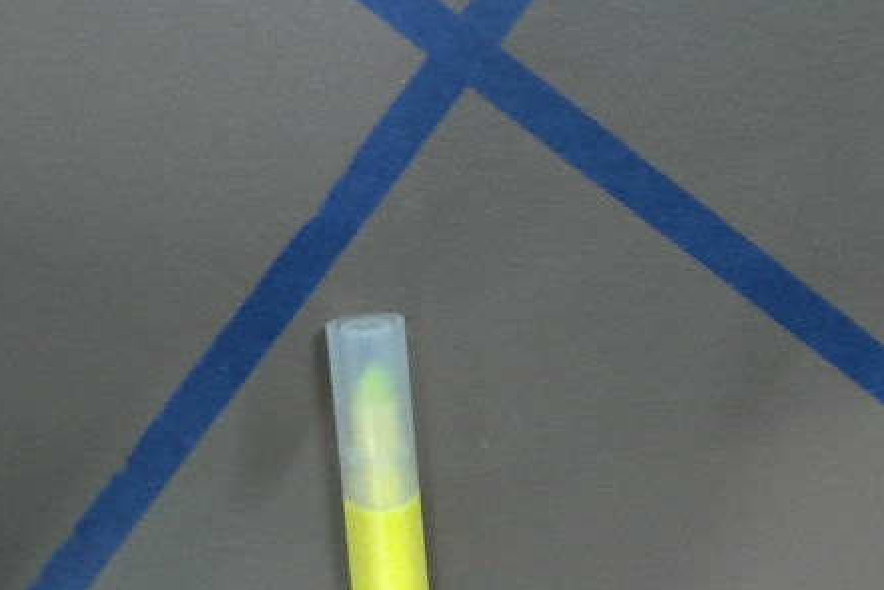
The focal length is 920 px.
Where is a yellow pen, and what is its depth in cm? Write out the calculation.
Position in the image: (369, 342)
Edge pixels: (344, 498), (419, 491)
Size in pixels = √((419 - 344)² + (498 - 491)²) = 75 px
Actual size ≈ 1.5 cm
Depth = focal length × actual size / size in pixels = 920 × 1.5 / 75 = 18.4 cm
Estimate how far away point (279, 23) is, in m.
0.184
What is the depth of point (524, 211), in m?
0.191
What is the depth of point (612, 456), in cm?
19.6
